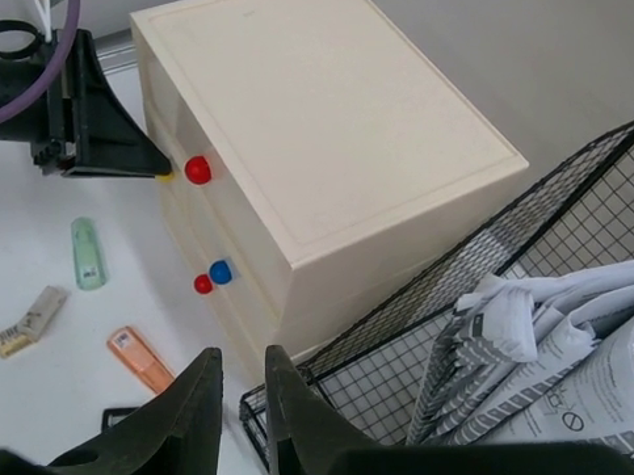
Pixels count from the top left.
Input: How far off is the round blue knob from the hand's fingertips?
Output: 250 millimetres
